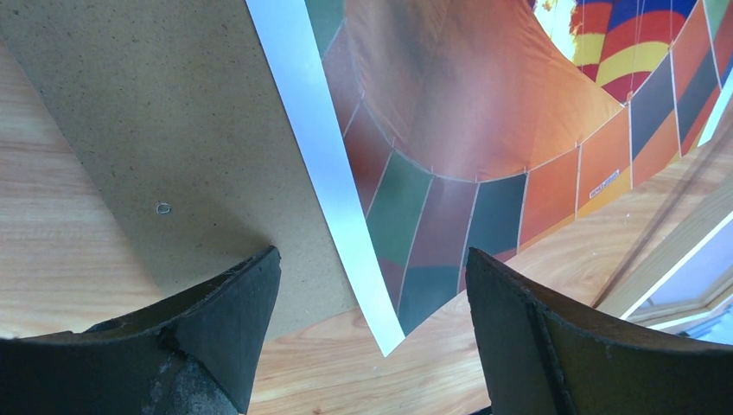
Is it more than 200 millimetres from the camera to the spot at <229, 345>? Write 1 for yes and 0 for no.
0

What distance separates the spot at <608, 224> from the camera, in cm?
28.8 centimetres from the camera.

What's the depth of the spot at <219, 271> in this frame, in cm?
I'd say 14.9 centimetres.

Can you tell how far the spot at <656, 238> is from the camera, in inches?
I'd say 13.9 inches.

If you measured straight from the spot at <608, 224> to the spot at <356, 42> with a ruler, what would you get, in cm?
Straight line: 25.9 centimetres.

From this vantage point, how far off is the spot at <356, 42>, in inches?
The depth is 4.9 inches.

